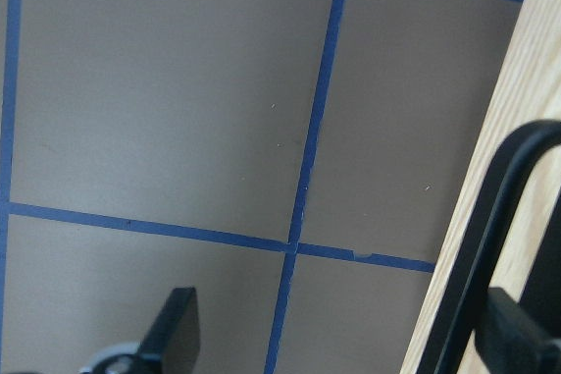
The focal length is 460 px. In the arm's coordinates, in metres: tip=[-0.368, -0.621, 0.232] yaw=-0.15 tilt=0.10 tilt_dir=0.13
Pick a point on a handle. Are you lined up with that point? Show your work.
Handle: pixel (480, 249)
Going straight down, the gripper lands at: (295, 185)
Offset right in the picture ≈ 0.036 m
Offset up in the picture ≈ 0.027 m, after correcting for the viewing angle (in raw pixels, the point is below the landing spot)
Picture right, in the arm's axes = (cos(yaw), sin(yaw)) = (cos(-0.15), sin(-0.15)) = (0.989, -0.149)
Picture up, in the arm's axes = (-sin(yaw), cos(yaw)) = (0.149, 0.989)
Move = offset right * picture right + offset up * picture up = 0.036 * (0.989, -0.149) + 0.027 * (0.149, 0.989) = (0.040, 0.021) m
Goal = tip + move = (-0.368, -0.621) + (0.040, 0.021) = (-0.328, -0.600) m
Distance to move = sqrt(0.040^2 + 0.021^2) = 0.045 m
Lined up (within 0.02 m)? 0.045 >= 0.02, so no
